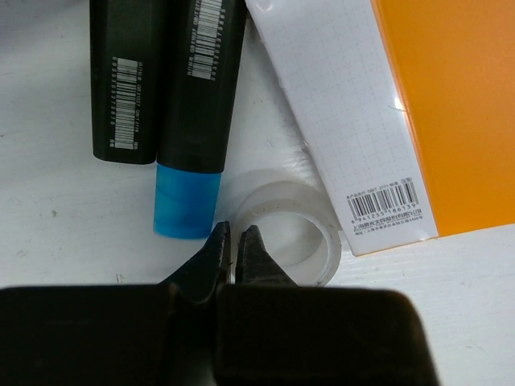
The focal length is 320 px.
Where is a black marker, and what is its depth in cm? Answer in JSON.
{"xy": [203, 51], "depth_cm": 10.8}
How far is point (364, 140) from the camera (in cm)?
11.6
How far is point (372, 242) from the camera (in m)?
0.14
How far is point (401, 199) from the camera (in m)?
0.12
